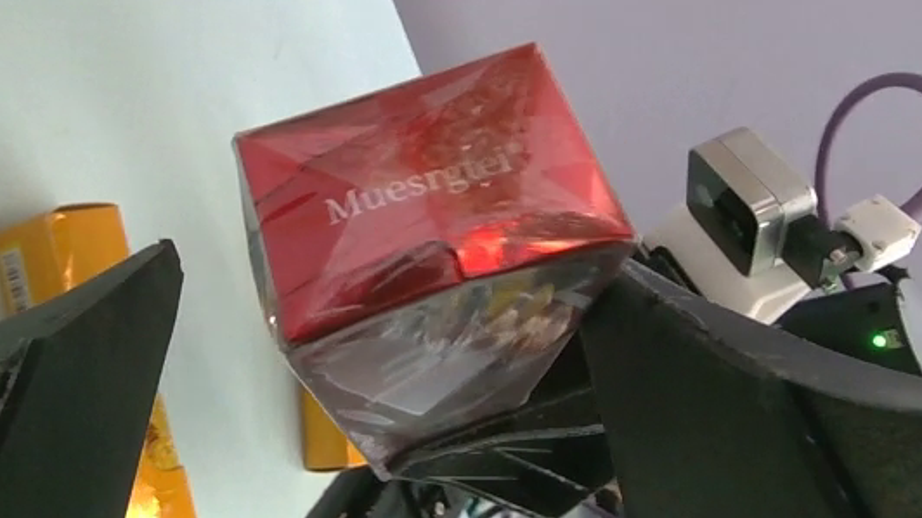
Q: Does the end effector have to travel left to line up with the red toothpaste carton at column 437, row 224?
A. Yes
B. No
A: B
